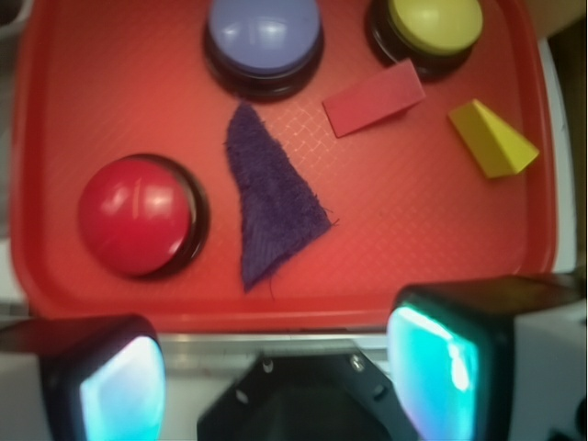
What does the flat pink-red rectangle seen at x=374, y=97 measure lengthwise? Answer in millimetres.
67 millimetres
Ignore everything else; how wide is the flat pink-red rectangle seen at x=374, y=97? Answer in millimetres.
30 millimetres
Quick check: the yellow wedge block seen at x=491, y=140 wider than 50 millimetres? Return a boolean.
false
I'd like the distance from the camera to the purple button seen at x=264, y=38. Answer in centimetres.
18.8 centimetres
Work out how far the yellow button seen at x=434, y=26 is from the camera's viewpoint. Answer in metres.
0.193 metres
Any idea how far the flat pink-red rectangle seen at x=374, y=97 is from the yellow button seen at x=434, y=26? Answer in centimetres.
6.1 centimetres
